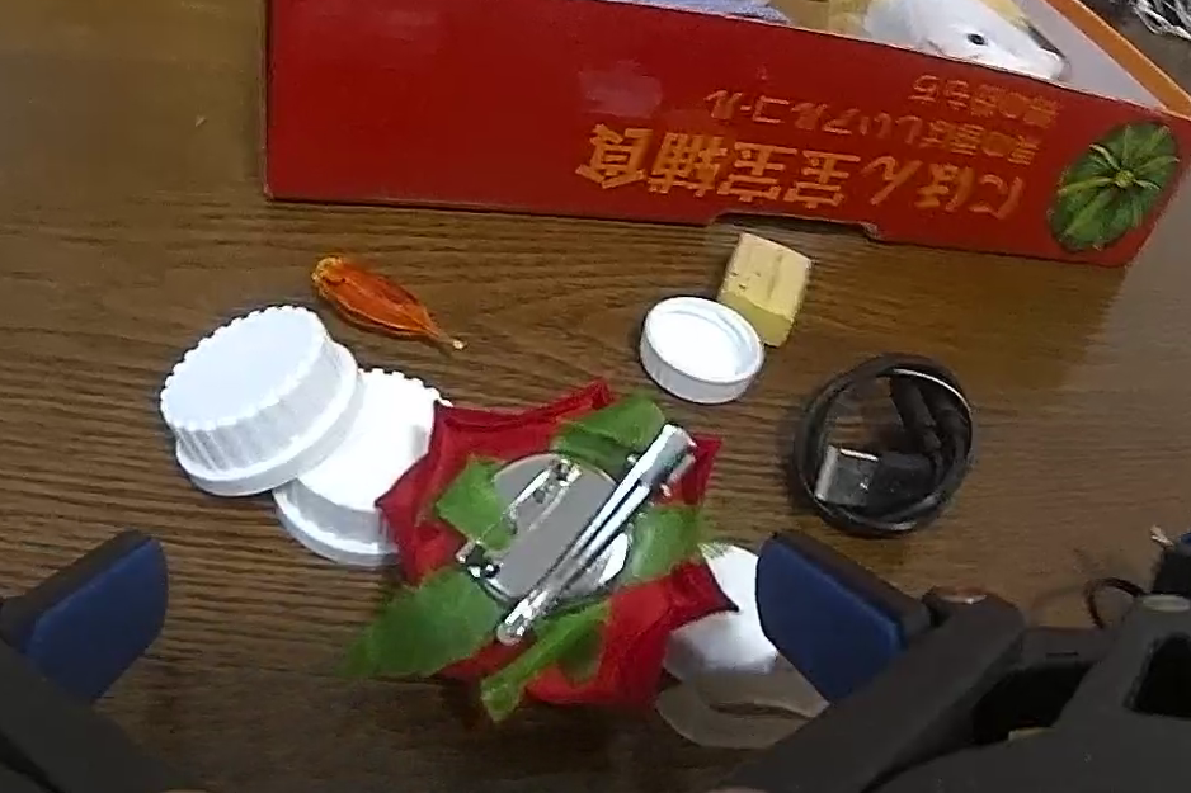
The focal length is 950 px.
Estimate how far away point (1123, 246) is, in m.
0.30
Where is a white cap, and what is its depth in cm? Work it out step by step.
Pixel: (262, 400)
Opposite edges: (177, 456), (342, 346)
Span in the image = √((342 - 177)² + (456 - 346)²) = 198 px
Actual span ≈ 3.9 cm
Depth = focal length × actual span / span in the image = 950 × 3.9 / 198 = 18.7 cm
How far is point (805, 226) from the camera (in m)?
0.29
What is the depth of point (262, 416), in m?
0.17
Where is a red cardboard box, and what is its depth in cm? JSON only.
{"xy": [403, 90], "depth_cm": 24.1}
